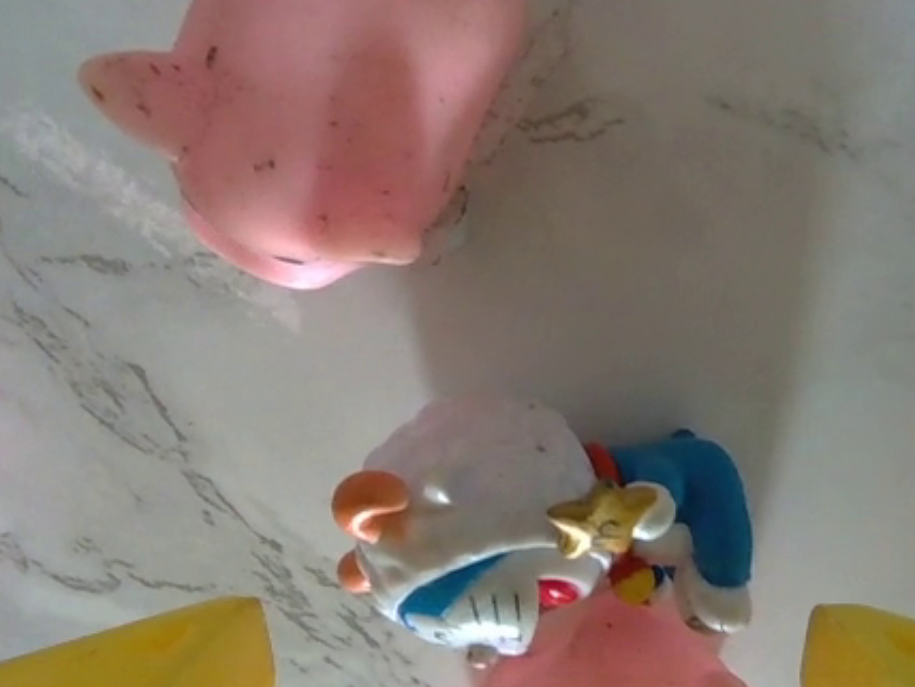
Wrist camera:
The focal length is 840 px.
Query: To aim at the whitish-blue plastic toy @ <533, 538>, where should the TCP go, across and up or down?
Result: Left 0.000 m, up 0.016 m
